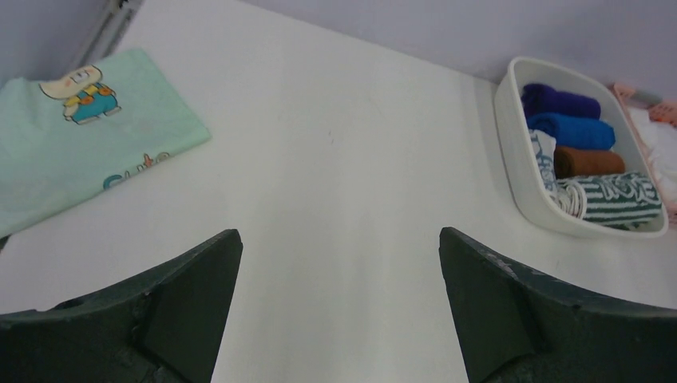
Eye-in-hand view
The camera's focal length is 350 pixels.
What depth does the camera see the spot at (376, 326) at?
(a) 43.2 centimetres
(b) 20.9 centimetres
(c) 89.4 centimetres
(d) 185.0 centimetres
a
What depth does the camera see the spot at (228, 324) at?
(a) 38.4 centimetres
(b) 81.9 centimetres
a
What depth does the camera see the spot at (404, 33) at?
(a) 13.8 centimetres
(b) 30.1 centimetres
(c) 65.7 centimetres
c
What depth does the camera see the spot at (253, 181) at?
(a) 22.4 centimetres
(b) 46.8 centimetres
b
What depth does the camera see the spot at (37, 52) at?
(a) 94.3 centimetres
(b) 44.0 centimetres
b
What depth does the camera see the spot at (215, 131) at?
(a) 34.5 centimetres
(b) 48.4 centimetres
b
